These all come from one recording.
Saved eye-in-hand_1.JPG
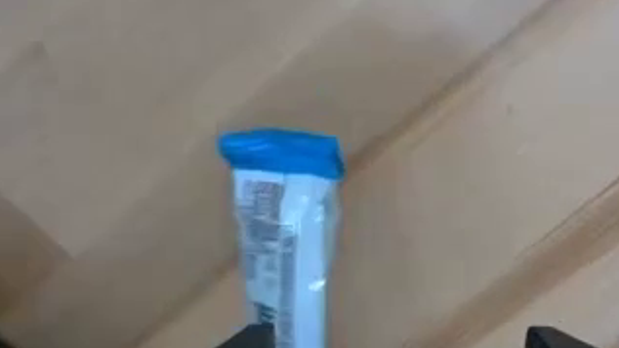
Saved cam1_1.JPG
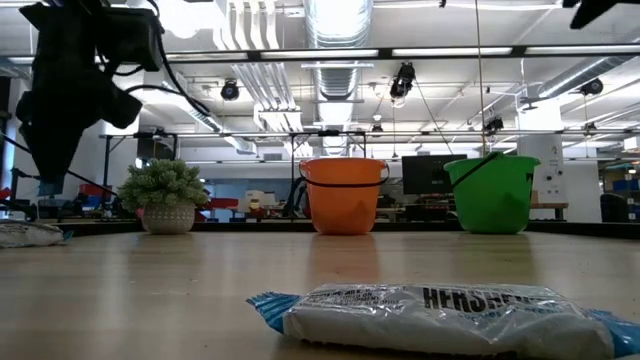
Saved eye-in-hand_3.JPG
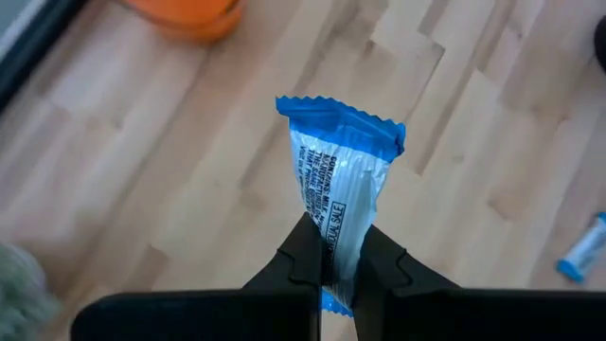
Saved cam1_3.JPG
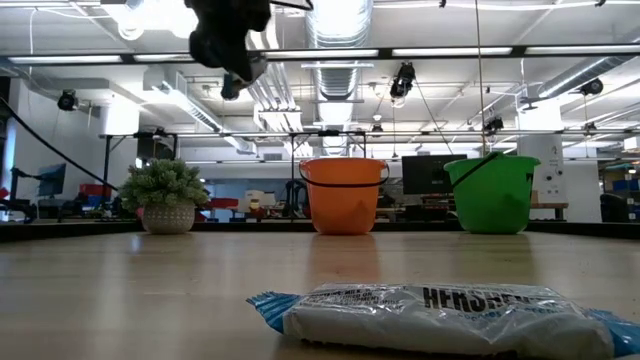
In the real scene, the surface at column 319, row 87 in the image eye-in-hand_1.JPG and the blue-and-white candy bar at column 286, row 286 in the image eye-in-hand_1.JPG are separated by 5.4 cm, point to point.
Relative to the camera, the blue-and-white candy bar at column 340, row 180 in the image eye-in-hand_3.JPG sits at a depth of 8.3 cm.
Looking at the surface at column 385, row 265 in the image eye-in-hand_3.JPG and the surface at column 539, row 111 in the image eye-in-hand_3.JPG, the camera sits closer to the surface at column 385, row 265 in the image eye-in-hand_3.JPG.
